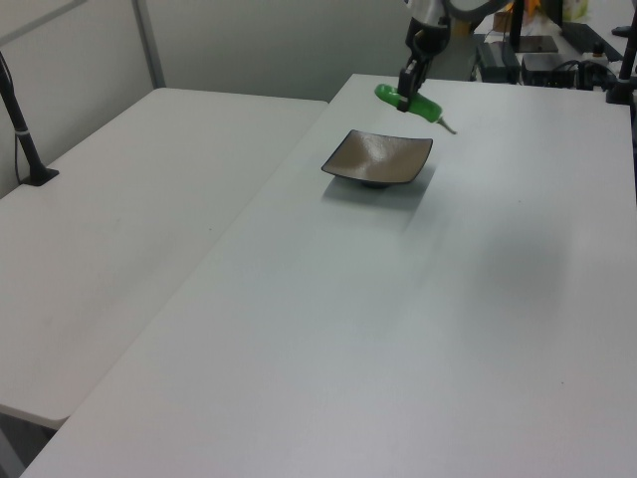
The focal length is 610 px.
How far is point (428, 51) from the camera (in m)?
1.13
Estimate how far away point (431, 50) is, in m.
1.13
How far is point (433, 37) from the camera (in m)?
1.11
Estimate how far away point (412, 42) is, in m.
1.13
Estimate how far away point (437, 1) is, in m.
1.06
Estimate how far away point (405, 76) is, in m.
1.14
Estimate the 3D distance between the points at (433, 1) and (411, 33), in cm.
7.7
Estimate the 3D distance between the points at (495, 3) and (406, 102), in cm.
30.0
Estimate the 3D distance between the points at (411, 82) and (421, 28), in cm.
9.7
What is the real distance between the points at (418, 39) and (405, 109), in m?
0.15
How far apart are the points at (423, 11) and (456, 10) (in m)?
0.13
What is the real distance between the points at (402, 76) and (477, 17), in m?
0.21
